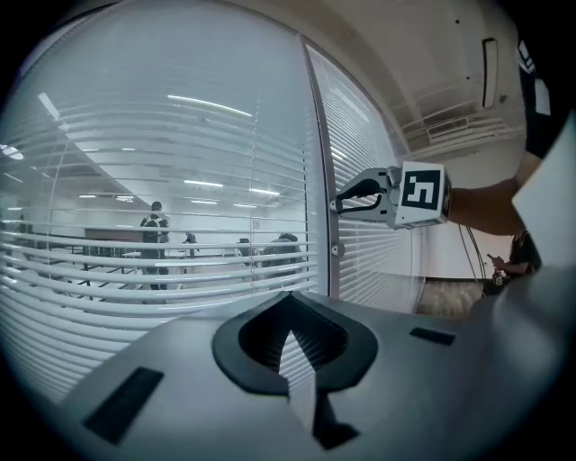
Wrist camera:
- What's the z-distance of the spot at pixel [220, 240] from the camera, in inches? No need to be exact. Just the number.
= 7
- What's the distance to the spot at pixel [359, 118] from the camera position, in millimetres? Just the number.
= 523
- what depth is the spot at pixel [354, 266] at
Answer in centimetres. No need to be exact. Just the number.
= 35
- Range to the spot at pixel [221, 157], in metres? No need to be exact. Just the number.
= 0.19
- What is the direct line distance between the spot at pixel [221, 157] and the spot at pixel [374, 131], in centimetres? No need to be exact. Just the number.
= 90
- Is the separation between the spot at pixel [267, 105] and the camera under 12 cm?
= nope
